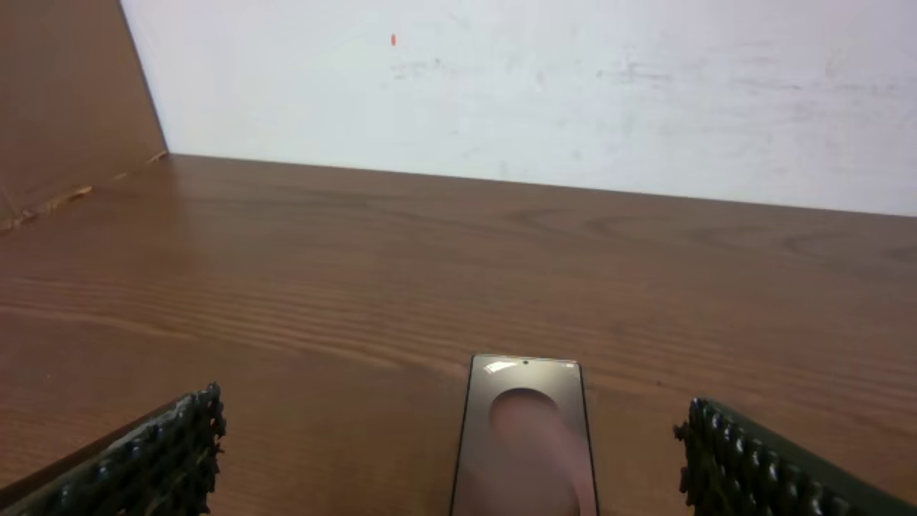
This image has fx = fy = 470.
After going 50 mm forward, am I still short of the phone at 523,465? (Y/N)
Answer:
Y
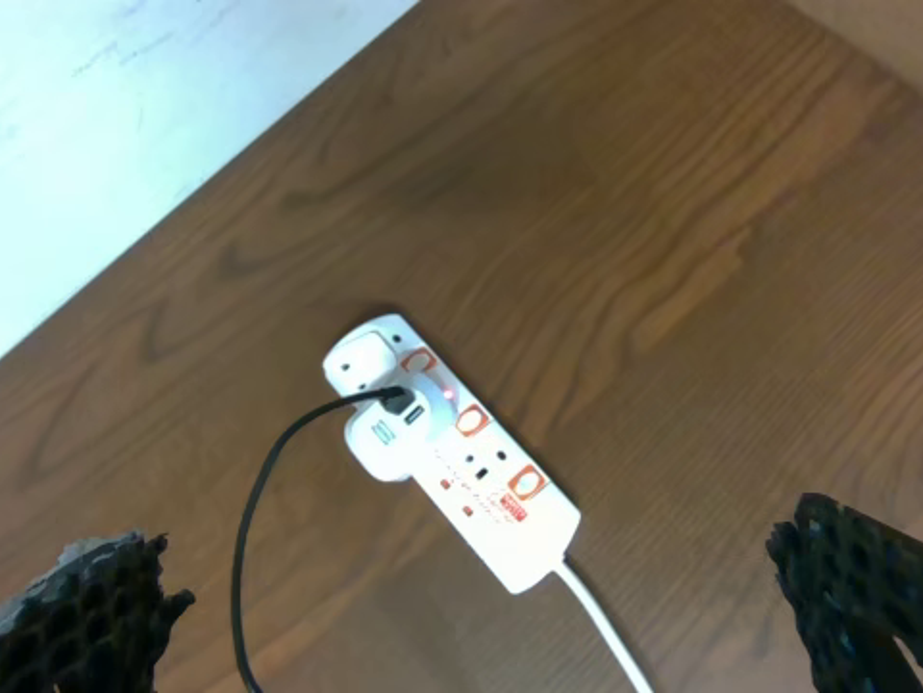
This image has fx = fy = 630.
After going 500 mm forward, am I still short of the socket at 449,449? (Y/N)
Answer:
N
